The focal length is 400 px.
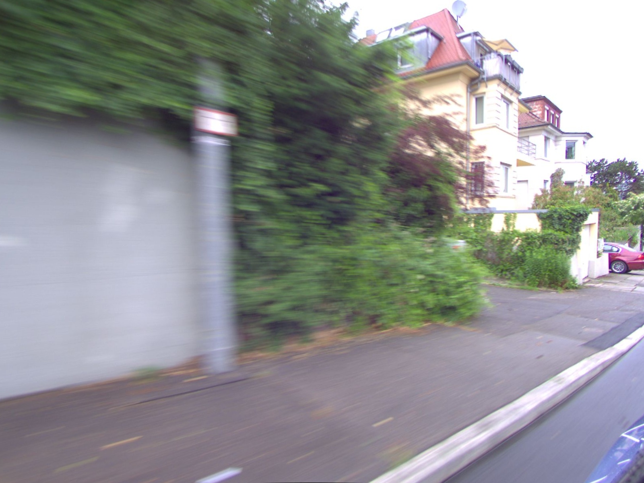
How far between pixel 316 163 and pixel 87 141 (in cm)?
250

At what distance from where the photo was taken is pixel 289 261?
501 cm

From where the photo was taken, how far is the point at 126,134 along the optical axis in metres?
3.55

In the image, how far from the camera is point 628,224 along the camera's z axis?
107ft

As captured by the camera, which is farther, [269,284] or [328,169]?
[328,169]

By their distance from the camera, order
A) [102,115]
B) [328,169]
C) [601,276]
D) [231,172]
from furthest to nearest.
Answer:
[601,276]
[328,169]
[231,172]
[102,115]

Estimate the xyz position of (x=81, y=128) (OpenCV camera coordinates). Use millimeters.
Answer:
(-2046, -922, 3335)

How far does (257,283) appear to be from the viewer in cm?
426

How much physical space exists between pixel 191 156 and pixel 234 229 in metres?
0.85

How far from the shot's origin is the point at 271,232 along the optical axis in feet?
14.6

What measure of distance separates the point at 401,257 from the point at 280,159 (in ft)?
9.50

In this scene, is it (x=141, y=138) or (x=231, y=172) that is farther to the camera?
(x=231, y=172)

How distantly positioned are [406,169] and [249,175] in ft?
14.9

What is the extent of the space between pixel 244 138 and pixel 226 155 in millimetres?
243

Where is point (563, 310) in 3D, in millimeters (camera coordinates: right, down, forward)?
(4932, 1367, 8291)

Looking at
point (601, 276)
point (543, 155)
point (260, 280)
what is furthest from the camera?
point (543, 155)

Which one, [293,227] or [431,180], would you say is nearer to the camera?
[293,227]

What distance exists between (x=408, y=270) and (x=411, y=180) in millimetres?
2118

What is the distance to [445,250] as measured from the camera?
6989mm

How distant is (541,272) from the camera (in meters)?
13.2

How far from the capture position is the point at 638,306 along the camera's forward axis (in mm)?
9369

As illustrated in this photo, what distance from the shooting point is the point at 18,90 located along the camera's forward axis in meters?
2.86

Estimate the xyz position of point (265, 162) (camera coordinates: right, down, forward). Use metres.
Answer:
(-0.56, -0.76, 3.96)
